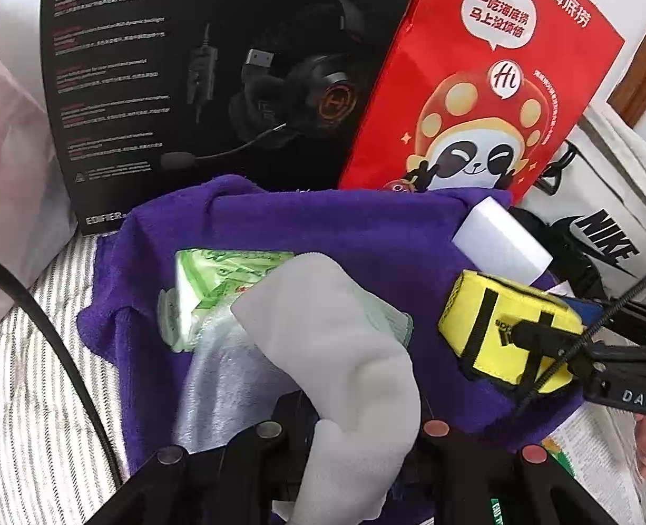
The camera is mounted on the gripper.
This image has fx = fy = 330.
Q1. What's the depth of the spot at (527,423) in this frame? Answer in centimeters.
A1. 17

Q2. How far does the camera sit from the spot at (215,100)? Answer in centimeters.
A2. 17

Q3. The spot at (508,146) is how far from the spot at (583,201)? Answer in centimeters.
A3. 14

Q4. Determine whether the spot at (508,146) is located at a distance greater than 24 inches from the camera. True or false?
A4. False

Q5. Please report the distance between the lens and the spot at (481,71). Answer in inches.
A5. 7

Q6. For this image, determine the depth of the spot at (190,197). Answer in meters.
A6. 0.19

